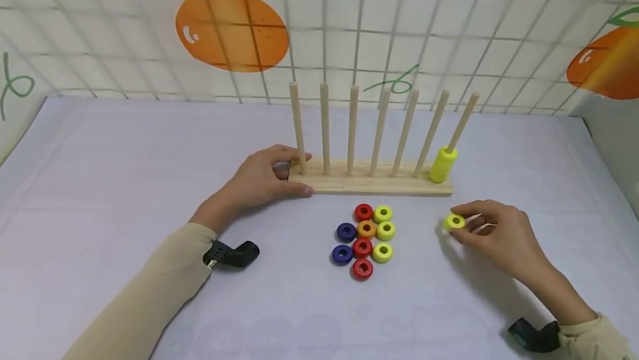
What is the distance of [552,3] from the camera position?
0.427m

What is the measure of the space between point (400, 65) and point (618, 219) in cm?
45.8

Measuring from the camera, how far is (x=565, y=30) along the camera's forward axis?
463mm

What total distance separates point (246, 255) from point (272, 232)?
2.41 inches

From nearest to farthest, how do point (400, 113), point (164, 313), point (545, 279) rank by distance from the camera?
point (545, 279), point (164, 313), point (400, 113)

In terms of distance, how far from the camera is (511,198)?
56.4cm

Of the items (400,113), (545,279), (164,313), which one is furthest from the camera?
(400,113)

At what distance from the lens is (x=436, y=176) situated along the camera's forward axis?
54.9 centimetres

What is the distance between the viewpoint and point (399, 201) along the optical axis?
54.9 cm

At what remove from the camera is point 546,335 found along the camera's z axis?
0.391m

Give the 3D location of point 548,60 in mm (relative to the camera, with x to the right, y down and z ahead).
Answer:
(383, -222, 524)

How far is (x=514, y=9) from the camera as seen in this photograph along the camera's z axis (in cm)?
44.3

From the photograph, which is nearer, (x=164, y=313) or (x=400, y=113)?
(x=164, y=313)

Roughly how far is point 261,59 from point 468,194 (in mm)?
425

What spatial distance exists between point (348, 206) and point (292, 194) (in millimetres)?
89

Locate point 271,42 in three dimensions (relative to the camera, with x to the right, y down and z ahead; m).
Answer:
(-0.073, -0.234, 0.536)

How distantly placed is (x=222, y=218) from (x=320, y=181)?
0.506 feet

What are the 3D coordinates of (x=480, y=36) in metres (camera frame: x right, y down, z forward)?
(0.246, -0.245, 0.492)

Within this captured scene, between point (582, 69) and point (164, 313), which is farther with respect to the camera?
point (582, 69)

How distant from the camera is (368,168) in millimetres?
564

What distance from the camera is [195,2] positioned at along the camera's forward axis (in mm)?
473

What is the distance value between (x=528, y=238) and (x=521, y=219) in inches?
0.98
